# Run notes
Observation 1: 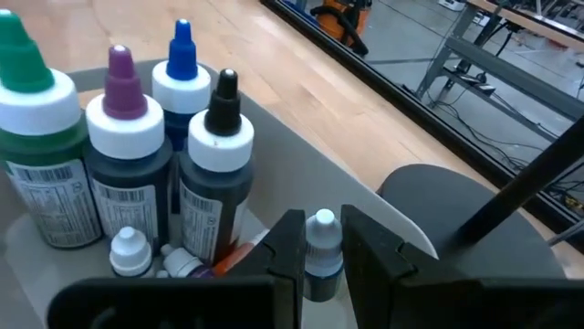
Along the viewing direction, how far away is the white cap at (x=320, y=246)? 9.6 centimetres
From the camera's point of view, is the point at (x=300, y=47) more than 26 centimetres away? yes
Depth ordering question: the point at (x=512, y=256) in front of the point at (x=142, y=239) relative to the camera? no
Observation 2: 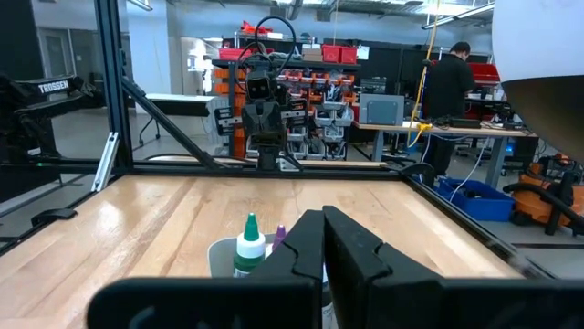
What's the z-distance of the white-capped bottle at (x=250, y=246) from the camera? 28.4 centimetres
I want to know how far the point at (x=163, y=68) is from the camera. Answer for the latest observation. 453.4 centimetres
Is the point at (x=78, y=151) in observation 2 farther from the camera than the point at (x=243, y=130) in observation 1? yes
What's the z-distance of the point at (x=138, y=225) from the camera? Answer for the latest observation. 49.8 centimetres
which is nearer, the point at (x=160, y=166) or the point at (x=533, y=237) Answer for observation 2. the point at (x=160, y=166)
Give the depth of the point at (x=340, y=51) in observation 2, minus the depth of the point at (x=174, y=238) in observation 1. 201.0 centimetres
